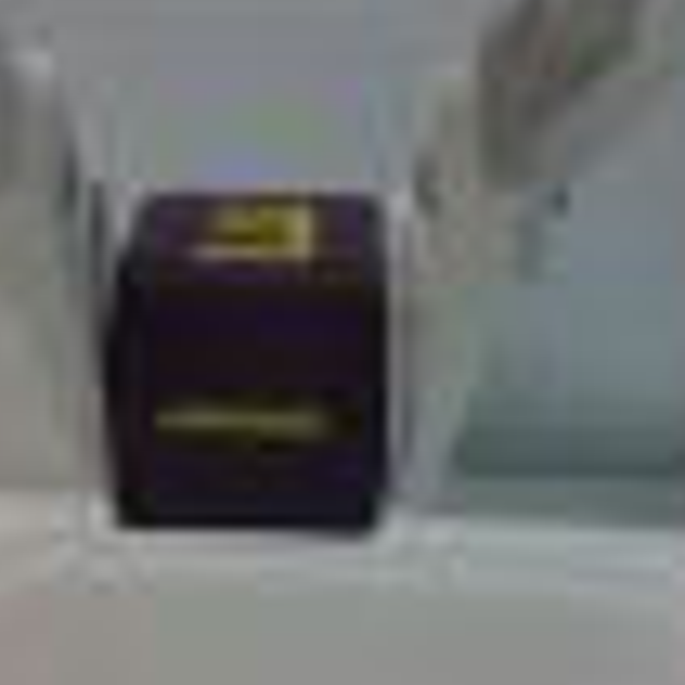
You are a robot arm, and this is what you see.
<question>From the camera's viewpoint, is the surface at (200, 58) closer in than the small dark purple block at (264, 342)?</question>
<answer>no</answer>
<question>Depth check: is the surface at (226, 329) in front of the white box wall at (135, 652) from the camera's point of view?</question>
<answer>yes</answer>
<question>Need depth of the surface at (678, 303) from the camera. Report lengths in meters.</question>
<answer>0.921 m</answer>
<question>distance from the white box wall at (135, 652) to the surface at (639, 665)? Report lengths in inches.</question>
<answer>5.7 in</answer>
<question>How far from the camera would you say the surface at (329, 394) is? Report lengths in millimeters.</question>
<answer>173 mm</answer>
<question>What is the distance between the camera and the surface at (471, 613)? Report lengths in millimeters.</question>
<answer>388 mm</answer>
